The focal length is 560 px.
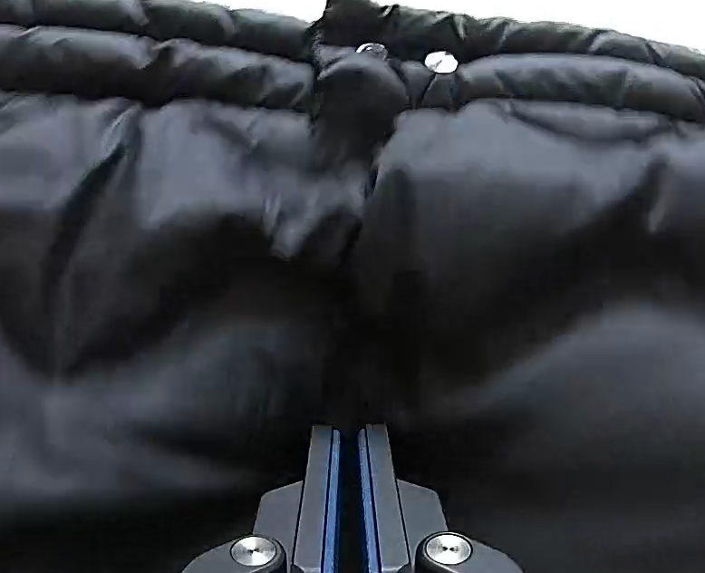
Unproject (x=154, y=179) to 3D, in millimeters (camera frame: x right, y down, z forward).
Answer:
(-51, -28, 138)

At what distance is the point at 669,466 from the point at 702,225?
0.200 feet

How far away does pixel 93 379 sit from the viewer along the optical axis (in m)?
0.125

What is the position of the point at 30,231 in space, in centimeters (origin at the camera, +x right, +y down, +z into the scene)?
(-8.3, -1.5, 12.9)

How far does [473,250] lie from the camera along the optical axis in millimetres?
130

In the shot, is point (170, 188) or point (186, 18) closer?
point (170, 188)

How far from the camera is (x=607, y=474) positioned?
11.6 centimetres

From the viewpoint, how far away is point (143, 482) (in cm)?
11.7

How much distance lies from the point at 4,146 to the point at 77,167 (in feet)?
0.087

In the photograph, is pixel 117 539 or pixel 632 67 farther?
pixel 632 67

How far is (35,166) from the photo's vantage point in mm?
135

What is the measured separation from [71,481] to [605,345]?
0.131 metres

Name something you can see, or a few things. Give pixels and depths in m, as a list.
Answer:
- large black puffer jacket [168, 296]: 0.128 m

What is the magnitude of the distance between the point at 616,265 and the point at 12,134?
6.64 inches

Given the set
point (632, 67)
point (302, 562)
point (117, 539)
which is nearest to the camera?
point (302, 562)

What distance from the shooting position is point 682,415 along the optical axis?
0.112m

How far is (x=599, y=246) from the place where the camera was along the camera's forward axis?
0.131 meters

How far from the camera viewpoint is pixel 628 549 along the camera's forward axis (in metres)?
0.109
